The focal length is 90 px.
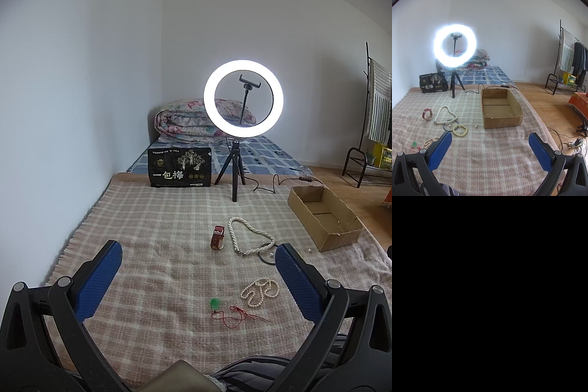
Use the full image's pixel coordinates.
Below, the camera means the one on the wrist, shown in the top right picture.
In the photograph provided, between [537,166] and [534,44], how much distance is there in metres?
2.088

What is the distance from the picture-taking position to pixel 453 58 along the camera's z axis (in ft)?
1.696

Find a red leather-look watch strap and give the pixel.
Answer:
[427,114]

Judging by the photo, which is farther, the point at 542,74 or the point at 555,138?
the point at 542,74

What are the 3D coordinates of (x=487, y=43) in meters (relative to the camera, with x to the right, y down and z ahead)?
(-0.043, -1.038, 1.558)

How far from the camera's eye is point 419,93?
0.613m

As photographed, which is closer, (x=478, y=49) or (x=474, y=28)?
(x=478, y=49)

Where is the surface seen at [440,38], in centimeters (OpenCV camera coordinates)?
(-30.1, -37.0, 42.7)

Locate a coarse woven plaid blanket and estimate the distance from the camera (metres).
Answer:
(489, 151), 0.278 metres

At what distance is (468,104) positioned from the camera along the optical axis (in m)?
0.512

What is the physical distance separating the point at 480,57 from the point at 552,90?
60.99 inches

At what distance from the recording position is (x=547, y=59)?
1.738m

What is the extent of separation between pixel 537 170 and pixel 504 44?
74.32 inches

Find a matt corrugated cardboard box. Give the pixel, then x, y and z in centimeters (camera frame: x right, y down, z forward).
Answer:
[500, 120], at (4.2, 8.7, 34.5)

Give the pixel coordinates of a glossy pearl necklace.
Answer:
[445,114]

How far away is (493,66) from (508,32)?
2.585ft

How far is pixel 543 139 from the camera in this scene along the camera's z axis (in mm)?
316

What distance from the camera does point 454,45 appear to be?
47.5cm

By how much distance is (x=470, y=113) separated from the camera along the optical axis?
1.470ft

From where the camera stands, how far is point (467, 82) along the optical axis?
0.887 metres

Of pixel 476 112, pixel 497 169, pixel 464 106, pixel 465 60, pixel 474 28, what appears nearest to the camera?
pixel 497 169
